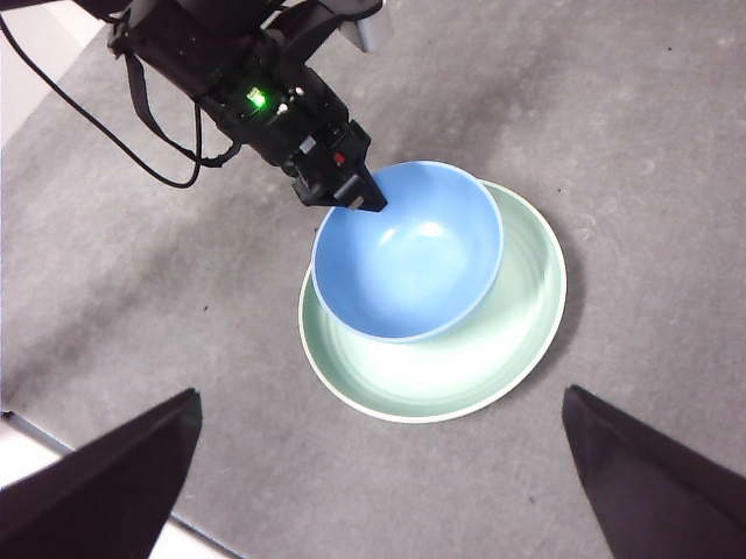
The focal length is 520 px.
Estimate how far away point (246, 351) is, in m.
0.436
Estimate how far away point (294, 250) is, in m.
0.470
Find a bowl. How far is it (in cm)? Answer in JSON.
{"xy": [408, 249], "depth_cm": 41.4}
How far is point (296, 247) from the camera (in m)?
0.472
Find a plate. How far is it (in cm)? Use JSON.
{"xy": [525, 320], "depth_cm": 37.3}
